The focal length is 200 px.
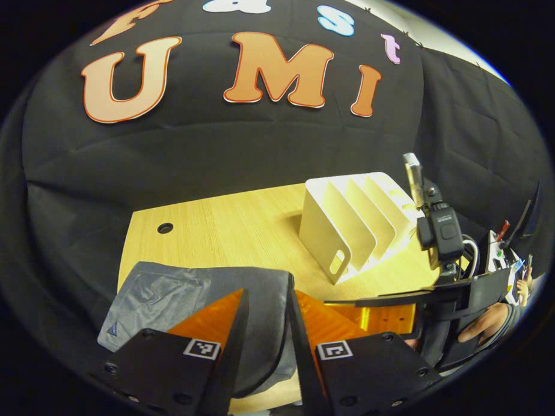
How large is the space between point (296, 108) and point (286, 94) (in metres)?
0.077

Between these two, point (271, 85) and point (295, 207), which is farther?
point (295, 207)

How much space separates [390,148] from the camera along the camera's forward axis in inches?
38.53

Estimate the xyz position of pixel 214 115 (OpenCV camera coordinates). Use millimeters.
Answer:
(-196, -336, 525)

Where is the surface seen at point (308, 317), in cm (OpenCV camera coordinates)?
(1.8, 7.0, 9.2)

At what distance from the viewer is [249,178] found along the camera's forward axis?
75.8 cm

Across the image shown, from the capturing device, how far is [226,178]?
0.717m

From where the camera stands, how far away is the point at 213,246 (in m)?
0.528

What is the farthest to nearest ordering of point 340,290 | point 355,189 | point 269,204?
1. point 269,204
2. point 355,189
3. point 340,290

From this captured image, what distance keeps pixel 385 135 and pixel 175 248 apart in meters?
1.156

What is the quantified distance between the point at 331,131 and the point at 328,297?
0.711 m

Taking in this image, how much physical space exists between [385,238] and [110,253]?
1.044 metres

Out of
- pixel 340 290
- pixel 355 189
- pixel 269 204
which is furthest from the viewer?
pixel 269 204

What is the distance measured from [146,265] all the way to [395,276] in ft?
2.267

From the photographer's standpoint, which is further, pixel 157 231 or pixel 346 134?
pixel 346 134

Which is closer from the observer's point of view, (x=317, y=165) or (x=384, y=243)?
(x=384, y=243)

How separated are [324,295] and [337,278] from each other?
58 millimetres

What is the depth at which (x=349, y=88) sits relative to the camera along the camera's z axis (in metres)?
0.605

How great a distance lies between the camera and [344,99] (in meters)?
0.643

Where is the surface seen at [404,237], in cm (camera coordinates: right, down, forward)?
(38.1, 9.4, 48.1)

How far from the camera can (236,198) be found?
75.8 cm

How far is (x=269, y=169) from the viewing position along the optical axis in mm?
772

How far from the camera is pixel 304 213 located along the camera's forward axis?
1.752 ft
